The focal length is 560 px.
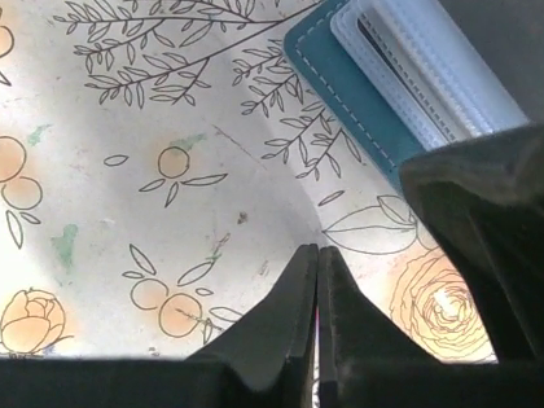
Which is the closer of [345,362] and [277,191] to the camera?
[345,362]

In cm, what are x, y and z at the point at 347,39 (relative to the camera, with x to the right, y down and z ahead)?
(1.8, -3.8, 12.6)

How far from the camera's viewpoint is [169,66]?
14.3 cm

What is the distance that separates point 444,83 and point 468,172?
0.185ft

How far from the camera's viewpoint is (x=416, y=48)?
0.408ft

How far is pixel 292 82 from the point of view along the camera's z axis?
5.69 inches

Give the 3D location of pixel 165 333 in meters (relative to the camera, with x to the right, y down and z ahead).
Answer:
(-0.029, 0.035, 0.157)

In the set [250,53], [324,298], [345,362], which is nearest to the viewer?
[345,362]

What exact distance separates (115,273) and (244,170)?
4.4 centimetres

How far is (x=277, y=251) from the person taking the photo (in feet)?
0.50

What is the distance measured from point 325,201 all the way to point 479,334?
0.06m

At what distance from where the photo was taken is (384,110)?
0.446ft

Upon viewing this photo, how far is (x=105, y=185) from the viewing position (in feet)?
0.49

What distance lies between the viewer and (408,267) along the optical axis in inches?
6.08

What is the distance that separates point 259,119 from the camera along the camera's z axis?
0.15m

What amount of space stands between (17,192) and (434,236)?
105 millimetres

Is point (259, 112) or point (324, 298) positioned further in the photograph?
point (259, 112)

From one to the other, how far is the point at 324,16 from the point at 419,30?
2.4 centimetres

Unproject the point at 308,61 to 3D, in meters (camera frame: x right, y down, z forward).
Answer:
(0.009, -0.035, 0.135)

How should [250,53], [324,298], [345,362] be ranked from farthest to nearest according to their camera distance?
[250,53]
[324,298]
[345,362]

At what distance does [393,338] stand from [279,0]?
9.4 cm

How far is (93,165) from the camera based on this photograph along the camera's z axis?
5.84 inches

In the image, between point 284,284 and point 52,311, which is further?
point 52,311
